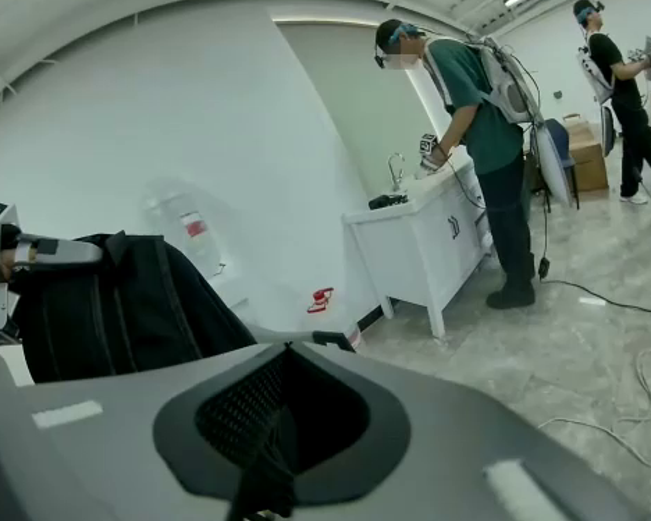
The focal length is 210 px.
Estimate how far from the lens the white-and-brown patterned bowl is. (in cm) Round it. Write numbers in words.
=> Not found.
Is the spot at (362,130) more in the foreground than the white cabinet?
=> No.
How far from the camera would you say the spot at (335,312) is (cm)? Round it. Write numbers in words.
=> One hundred fifteen centimetres.
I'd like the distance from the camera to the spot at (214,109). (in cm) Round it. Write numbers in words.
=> Ninety-four centimetres.
